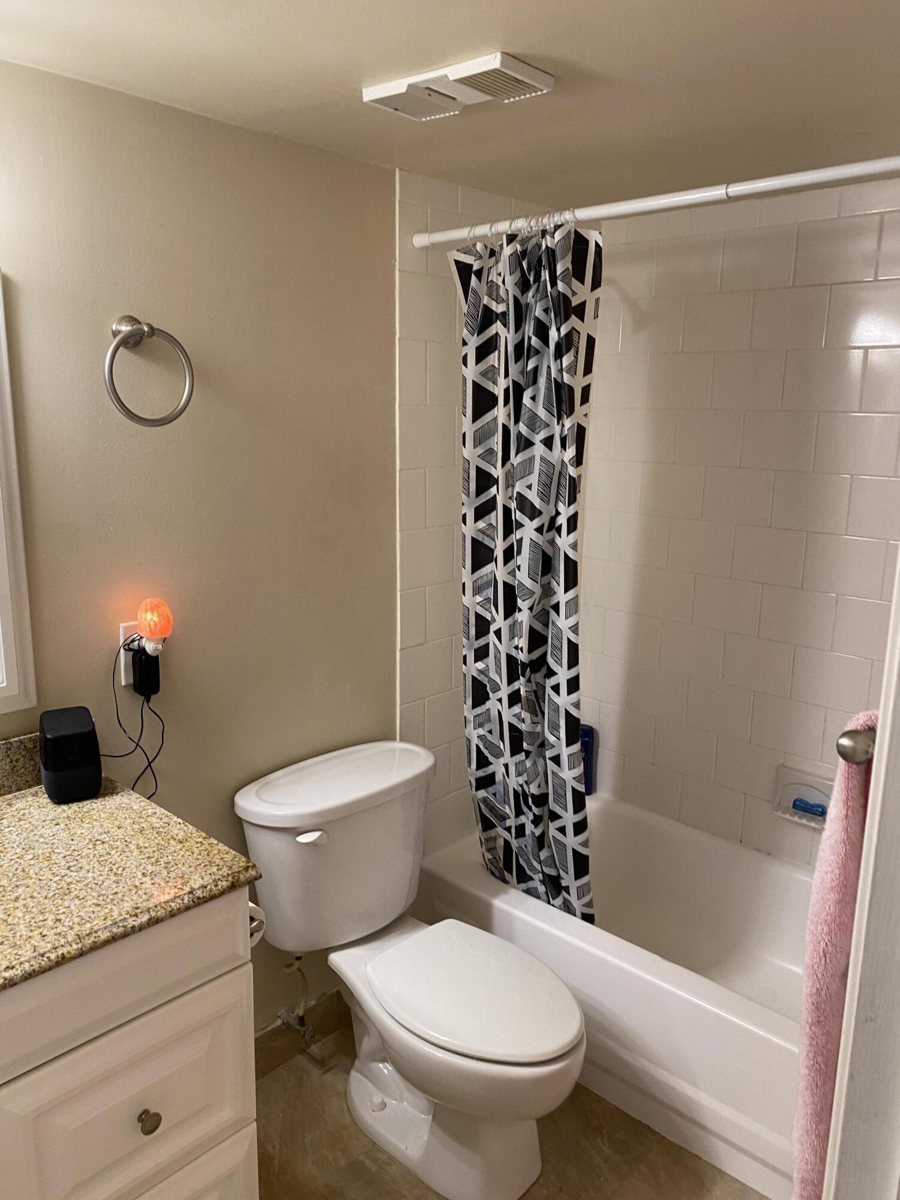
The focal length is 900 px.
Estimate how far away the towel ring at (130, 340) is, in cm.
163.6
